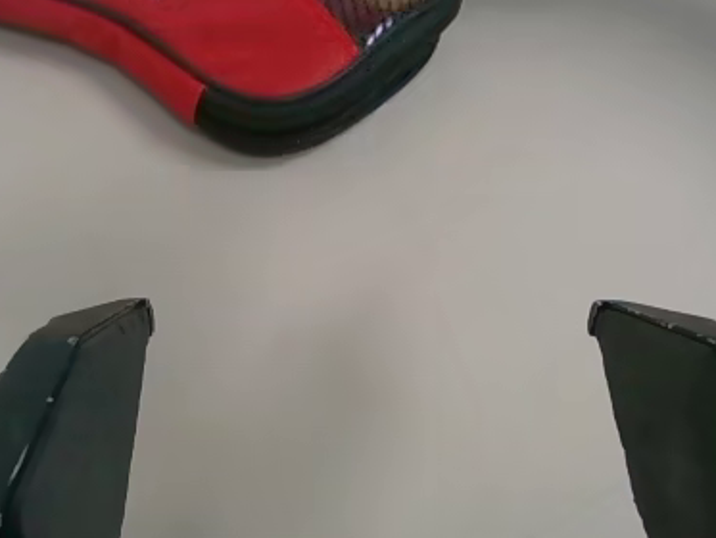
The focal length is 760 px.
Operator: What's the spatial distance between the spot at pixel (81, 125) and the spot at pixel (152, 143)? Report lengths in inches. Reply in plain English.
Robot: The estimated distance from the spot at pixel (152, 143) to the spot at pixel (81, 125) is 0.9 inches.
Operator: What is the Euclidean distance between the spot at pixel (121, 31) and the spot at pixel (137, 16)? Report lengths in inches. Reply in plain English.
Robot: The segment joining the spot at pixel (121, 31) and the spot at pixel (137, 16) has a length of 0.3 inches.
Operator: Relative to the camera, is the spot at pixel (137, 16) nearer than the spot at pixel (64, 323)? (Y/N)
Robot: N
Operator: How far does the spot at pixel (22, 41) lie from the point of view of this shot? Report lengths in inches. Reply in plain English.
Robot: The scene depth at the spot at pixel (22, 41) is 9.7 inches.
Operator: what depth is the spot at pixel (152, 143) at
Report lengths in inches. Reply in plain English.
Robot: The spot at pixel (152, 143) sits 9.0 inches from the camera.
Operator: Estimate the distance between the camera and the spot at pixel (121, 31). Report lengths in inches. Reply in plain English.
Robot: The photo places the spot at pixel (121, 31) at a depth of 9.3 inches.
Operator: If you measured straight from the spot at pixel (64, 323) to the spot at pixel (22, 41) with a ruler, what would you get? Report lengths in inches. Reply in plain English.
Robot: The distance separating the spot at pixel (64, 323) and the spot at pixel (22, 41) is roughly 7.9 inches.
